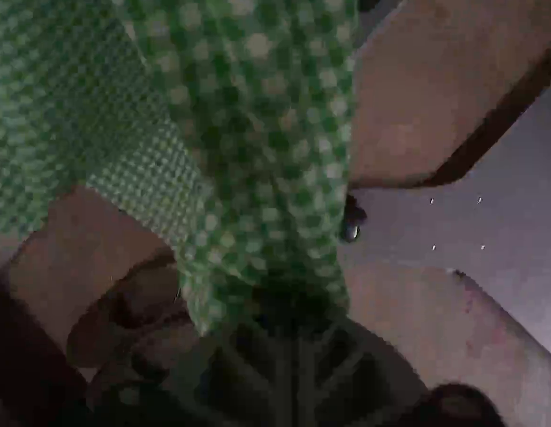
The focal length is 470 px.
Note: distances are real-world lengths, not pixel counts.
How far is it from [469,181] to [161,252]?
1.639 feet

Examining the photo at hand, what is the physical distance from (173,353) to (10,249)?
408 millimetres

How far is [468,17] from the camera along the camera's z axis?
2.198 ft

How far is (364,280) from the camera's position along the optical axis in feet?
2.22

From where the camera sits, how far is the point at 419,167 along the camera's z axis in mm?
663

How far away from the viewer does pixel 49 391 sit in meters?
0.71

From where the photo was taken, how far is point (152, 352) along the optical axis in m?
0.69

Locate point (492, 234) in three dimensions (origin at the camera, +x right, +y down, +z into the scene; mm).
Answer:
(262, 28, 542)

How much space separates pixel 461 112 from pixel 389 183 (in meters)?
0.15

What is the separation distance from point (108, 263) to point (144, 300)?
131 millimetres

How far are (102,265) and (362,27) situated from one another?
1.958 feet

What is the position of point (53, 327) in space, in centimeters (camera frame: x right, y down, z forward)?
(-40.1, 20.7, 82.8)

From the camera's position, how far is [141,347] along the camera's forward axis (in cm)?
69.0

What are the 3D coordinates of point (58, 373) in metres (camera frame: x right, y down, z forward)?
(-0.361, 0.268, 0.758)

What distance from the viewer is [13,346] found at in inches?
28.94

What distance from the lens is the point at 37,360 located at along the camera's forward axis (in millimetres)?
750

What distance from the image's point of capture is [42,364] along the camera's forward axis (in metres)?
0.75
